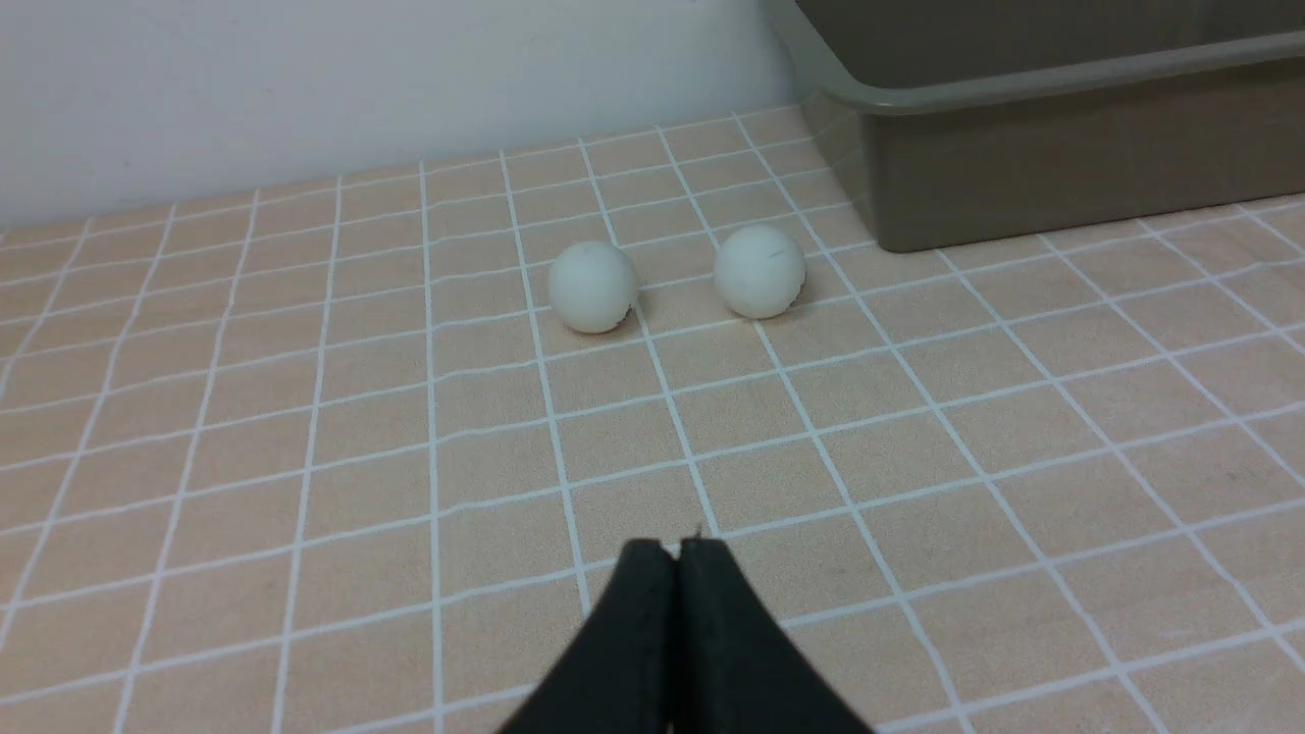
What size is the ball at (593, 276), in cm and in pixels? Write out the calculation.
True size ≈ 3.8 cm
Opposite edges: (593, 242), (593, 332)
Size in pixels = 332 − 242 = 90 px
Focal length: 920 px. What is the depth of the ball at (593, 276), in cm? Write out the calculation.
Distance = focal length × true size / size in pixels = 920 × 3.8 / 90 = 38.8 cm
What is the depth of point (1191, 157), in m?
0.408
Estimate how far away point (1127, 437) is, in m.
0.323
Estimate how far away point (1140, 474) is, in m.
0.310
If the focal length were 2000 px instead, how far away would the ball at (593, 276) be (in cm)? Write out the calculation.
Distance = focal length × true size / size in pixels = 2000 × 3.8 / 90 = 84.4 cm
